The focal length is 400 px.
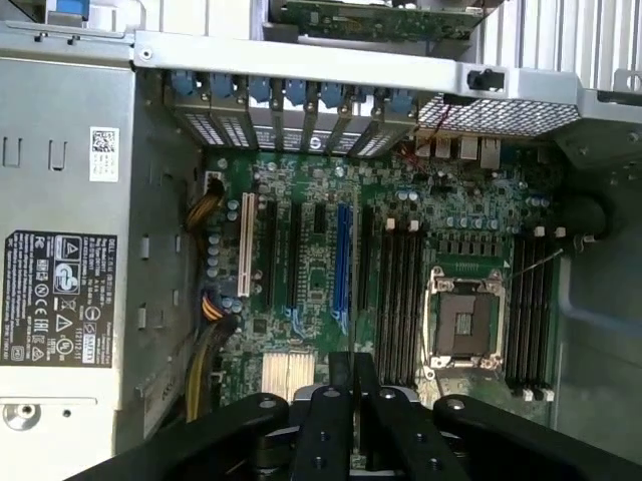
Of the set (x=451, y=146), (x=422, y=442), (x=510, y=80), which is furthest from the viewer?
(x=451, y=146)

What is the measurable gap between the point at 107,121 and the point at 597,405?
398 millimetres

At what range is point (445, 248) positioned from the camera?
349mm

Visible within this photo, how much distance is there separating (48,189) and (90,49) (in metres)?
0.068

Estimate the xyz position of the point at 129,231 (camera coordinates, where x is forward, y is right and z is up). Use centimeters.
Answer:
(19.1, -9.3, 0.6)

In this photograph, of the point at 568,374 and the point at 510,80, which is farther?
the point at 568,374

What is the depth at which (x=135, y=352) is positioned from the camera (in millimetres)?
208

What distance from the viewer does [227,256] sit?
337 millimetres

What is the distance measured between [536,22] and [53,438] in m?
0.500

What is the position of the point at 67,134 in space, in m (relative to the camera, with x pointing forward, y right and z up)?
(0.184, -0.119, 0.052)

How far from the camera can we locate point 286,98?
0.228 meters

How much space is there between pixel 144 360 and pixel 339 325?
0.558ft

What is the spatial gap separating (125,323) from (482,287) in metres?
0.293

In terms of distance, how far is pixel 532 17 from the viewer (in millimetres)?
382

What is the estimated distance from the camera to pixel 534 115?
271 mm

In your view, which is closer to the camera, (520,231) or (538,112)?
(538,112)

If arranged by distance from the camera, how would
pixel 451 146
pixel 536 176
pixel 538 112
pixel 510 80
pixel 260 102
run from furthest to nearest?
pixel 536 176 > pixel 451 146 > pixel 538 112 > pixel 260 102 > pixel 510 80

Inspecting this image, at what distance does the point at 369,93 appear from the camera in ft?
0.765

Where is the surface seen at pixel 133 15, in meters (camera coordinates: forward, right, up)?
(0.344, -0.164, 0.203)

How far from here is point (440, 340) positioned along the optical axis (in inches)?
13.94

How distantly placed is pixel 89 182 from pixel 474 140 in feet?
0.920

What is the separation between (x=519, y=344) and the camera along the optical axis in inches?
14.25
